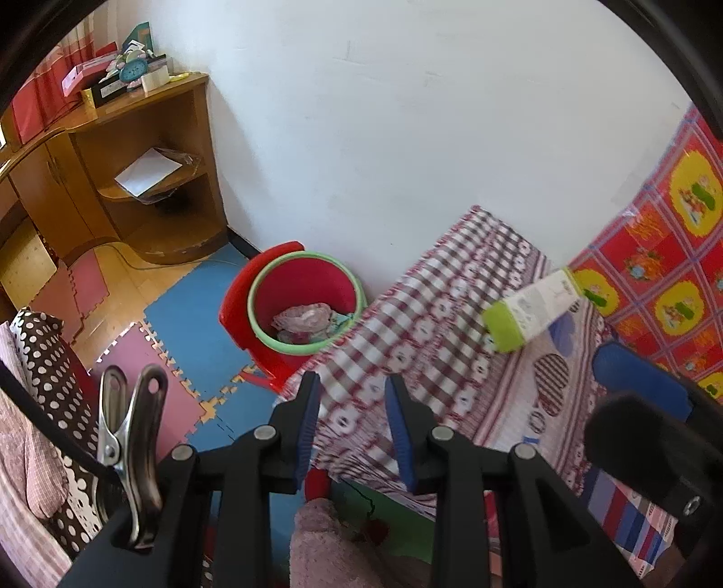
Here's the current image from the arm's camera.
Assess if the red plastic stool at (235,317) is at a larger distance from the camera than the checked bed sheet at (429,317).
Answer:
Yes.
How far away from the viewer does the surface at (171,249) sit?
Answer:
Looks like 40.2 in.
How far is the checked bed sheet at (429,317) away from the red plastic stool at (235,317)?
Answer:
Just about 17.5 in.
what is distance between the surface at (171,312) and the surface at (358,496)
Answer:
Estimated: 40.5 in.
